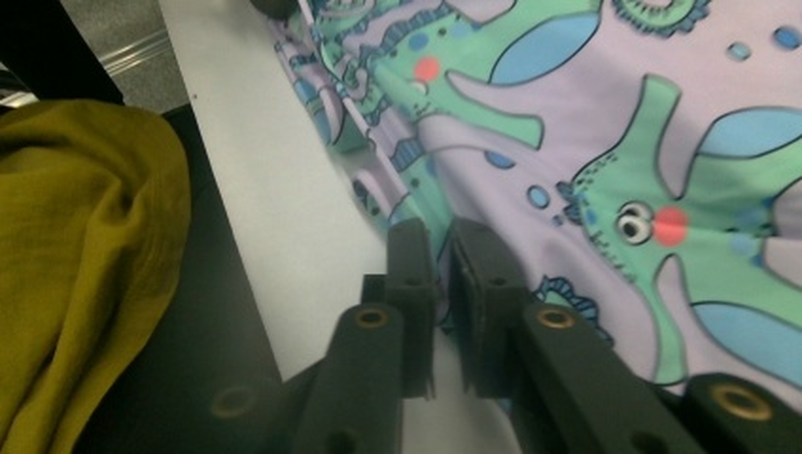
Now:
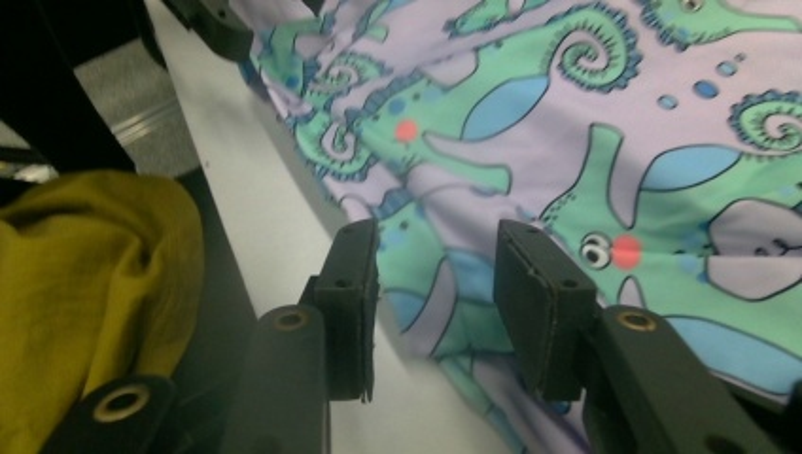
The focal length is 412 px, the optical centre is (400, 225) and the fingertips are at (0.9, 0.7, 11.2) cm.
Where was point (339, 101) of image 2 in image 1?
[354, 38]
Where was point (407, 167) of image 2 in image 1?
[419, 116]
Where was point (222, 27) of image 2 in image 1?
out of view
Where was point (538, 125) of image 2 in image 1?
[581, 73]
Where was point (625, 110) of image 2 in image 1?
[686, 60]
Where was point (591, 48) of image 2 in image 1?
out of view
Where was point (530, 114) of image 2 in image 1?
[573, 59]
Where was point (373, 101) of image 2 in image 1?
[392, 36]
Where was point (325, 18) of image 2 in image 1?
out of view
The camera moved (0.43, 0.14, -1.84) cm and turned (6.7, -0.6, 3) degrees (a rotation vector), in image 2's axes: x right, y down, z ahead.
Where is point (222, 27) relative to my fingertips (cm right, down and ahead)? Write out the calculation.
Same point in image 1: out of view, so can't triangulate
Depth: about 15.7 cm
Right of the camera = (x - centre x) * depth / focal length = (222 - 400) * 15.7 / 412 = -6.8 cm
Down from the camera = (y - centre y) * depth / focal length = (27 - 225) * 15.7 / 412 = -7.5 cm
From the fingertips = (right, down, depth) - fingertips = (-6.8, -7.5, 15.7) - (0.9, 0.7, 11.2) = (-7.7, -8.2, 4.5) cm
Between the fingers? no
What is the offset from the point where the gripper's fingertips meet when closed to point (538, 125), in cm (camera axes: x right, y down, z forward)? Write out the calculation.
Same point in image 1: (581, 73)
Lens distortion: small
Without the rotation = (581, 73) rotated by (-6.7, 0.6, -3) degrees = (573, 116)
Parallax in x = 573 - 538 = 35 px
Pixels from centre = 573 - 400 = 173 px
Depth = (focal length * move right - pixels from centre * move ahead) / parallax = (412 * 0.43 - 173 * (-1.84)) / 35 = (177.16 - (-318.32)) / 35 = 495.48 / 35 = 14.2 cm
Right of the camera = (x - centre x) * depth / focal length = (538 - 400) * 14.2 / 412 = 4.8 cm
Down from the camera = (y - centre y) * depth / focal length = (125 - 225) * 14.2 / 412 = -3.4 cm
From the fingertips = (right, down, depth) - fingertips = (4.8, -3.4, 14.2) - (0.9, 0.7, 11.2) = (3.9, -4.1, 3.0) cm
Between the fingers? no
